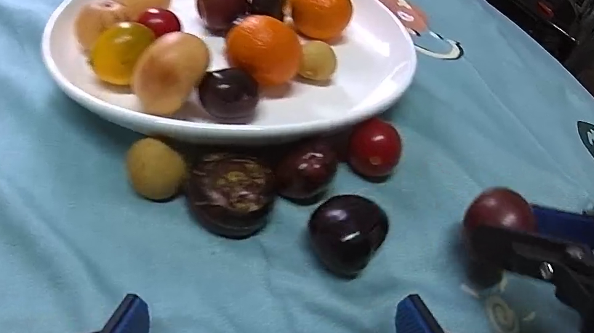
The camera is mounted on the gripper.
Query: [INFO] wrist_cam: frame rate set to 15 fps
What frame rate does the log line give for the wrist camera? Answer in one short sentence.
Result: The wrist camera's frame rate is set to 15 fps.
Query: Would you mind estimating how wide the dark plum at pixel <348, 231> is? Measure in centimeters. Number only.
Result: 3.0
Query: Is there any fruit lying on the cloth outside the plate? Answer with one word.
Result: Yes
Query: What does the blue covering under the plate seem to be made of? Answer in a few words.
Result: Some kind of fabric
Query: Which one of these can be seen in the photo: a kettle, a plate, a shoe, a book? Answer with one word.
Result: Plate
